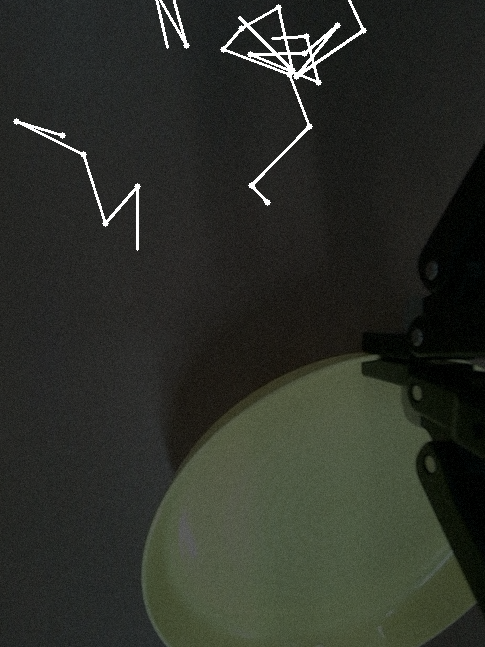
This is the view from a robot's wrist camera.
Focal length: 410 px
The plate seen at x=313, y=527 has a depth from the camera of 7.9 inches.
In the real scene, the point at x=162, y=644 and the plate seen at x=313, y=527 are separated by 5.4 inches, point to point.
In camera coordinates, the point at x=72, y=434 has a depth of 8.7 inches.
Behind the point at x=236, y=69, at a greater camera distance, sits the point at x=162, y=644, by 1.8 inches.
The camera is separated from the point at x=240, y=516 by 7.4 inches.
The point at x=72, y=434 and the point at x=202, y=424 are 2.8 inches apart.
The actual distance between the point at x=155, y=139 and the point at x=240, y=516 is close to 7.4 inches.
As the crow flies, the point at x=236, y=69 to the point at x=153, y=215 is 3.3 inches.
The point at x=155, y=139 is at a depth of 8.0 inches.
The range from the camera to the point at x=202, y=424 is 9.1 inches.
